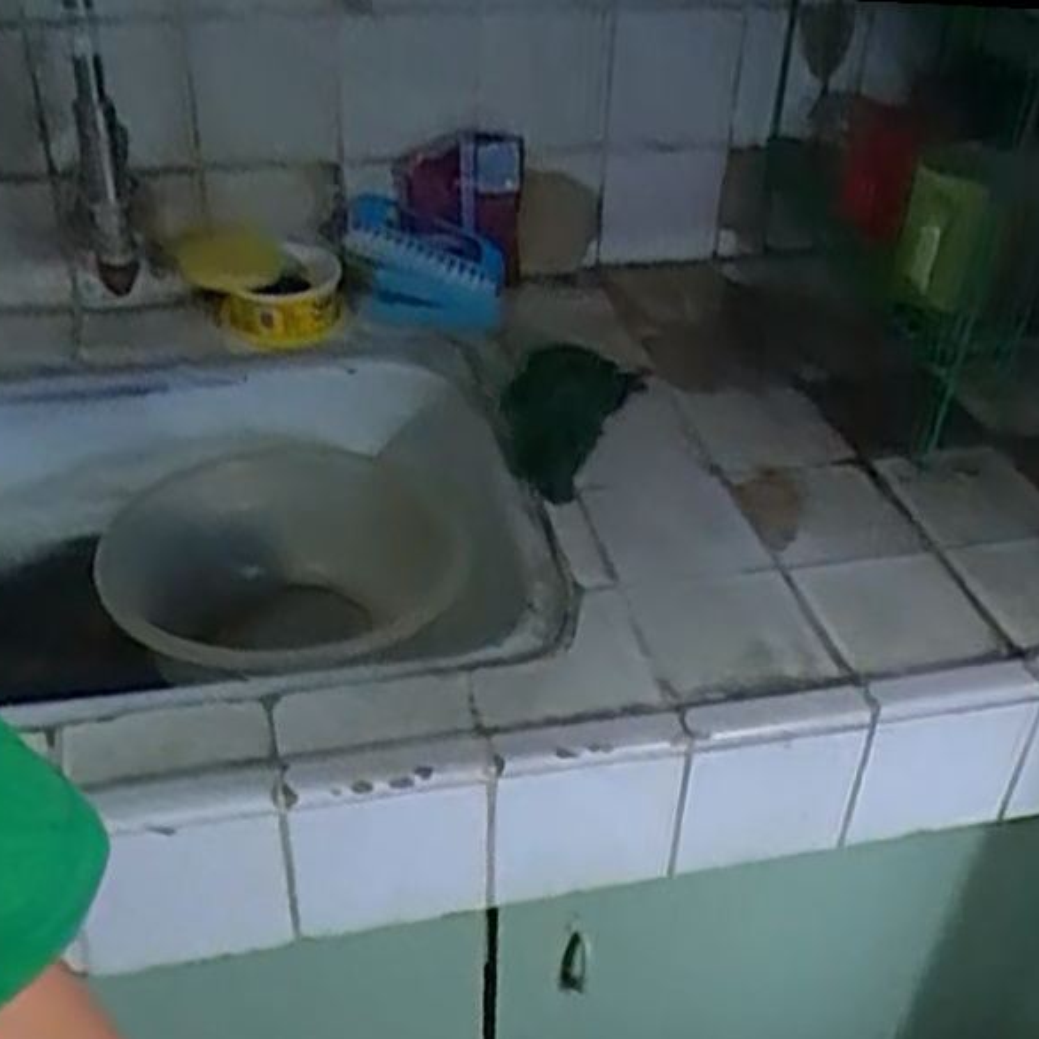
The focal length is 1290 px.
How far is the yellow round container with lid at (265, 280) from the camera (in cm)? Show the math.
Endpoints: (167, 254), (342, 299)
True size ≈ 16.2 cm
Size in pixels = √((342 - 167)² + (299 - 254)²) = 181 px
Depth = focal length × true size / size in pixels = 1290 × 16.2 / 181 = 115.5 cm
